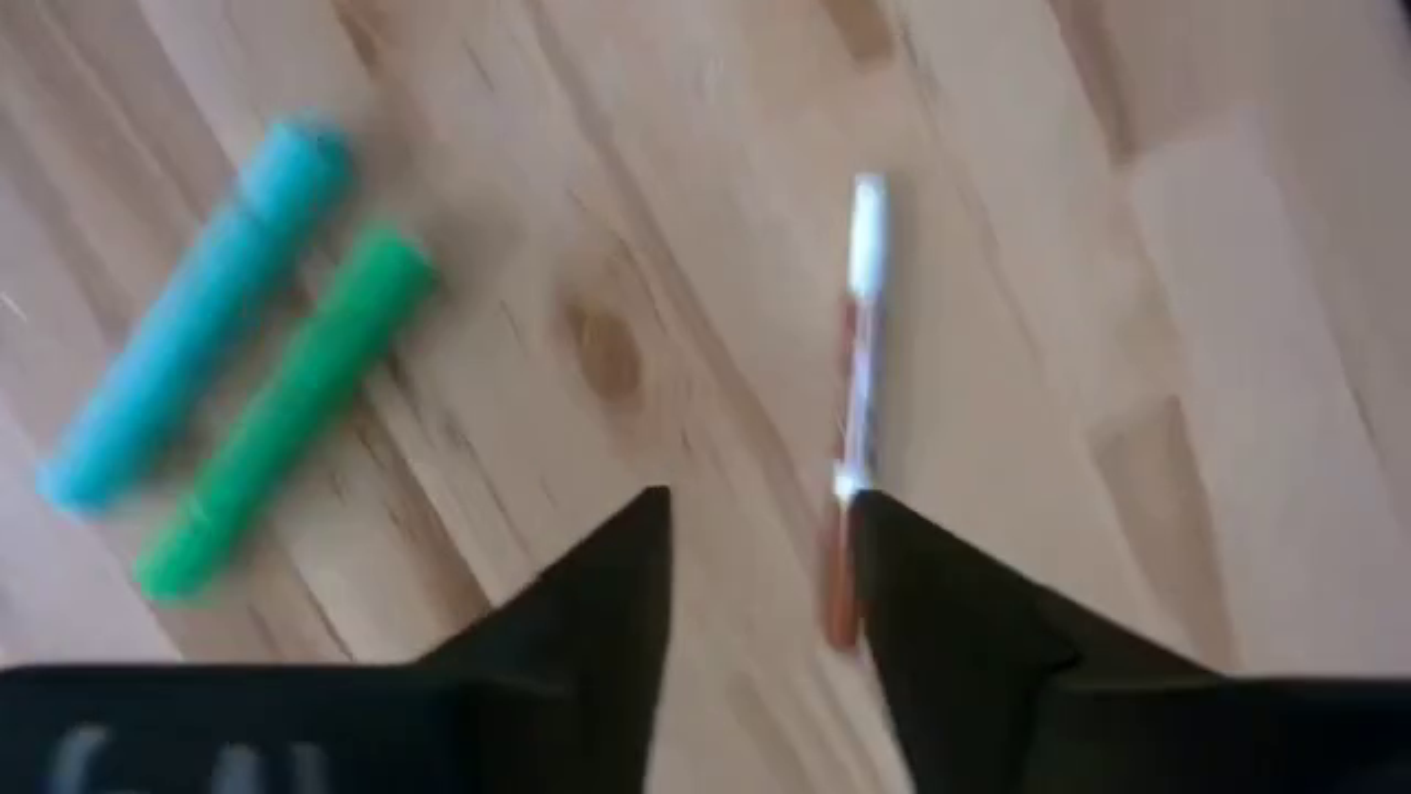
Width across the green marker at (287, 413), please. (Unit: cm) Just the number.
2.2
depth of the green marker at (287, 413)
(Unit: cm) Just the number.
19.5
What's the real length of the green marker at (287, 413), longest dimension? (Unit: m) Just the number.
0.127
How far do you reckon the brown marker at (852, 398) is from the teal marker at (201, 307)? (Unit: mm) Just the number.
184
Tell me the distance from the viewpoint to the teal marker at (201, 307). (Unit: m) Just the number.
0.194
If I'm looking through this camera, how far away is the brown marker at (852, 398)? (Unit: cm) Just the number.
21.1
